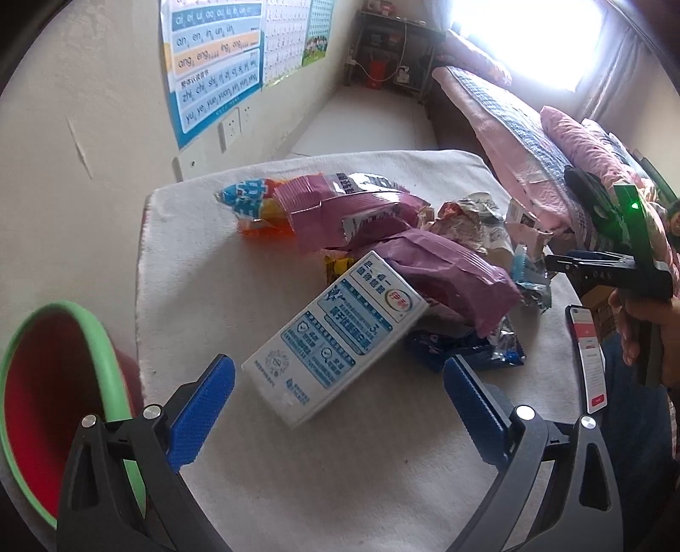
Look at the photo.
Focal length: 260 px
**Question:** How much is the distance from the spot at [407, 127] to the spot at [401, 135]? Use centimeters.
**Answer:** approx. 16.0 cm

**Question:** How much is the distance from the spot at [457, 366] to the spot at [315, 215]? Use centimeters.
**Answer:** approx. 12.6 cm

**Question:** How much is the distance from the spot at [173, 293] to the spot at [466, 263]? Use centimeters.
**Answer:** approx. 22.8 cm

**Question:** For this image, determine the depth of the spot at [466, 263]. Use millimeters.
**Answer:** approx. 150 mm

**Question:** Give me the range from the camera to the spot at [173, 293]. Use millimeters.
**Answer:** approx. 192 mm

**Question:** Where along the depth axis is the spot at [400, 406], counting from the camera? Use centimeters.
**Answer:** approx. 18.0 cm

